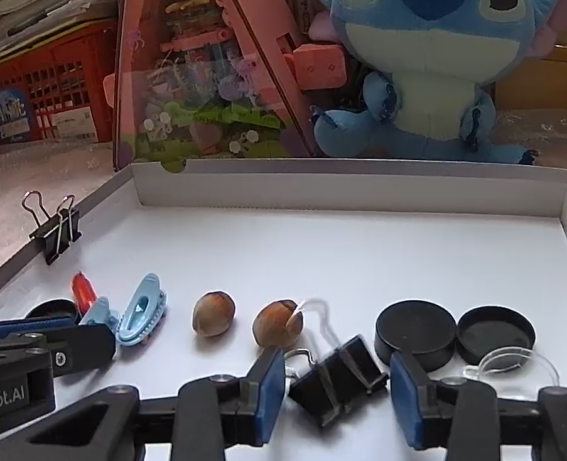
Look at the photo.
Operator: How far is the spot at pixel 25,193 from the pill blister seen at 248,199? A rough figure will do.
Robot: I can't answer that: there isn't a pill blister in the photo.
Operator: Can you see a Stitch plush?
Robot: Yes
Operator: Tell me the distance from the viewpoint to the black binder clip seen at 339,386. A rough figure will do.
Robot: The camera is 16 centimetres from the black binder clip seen at 339,386.
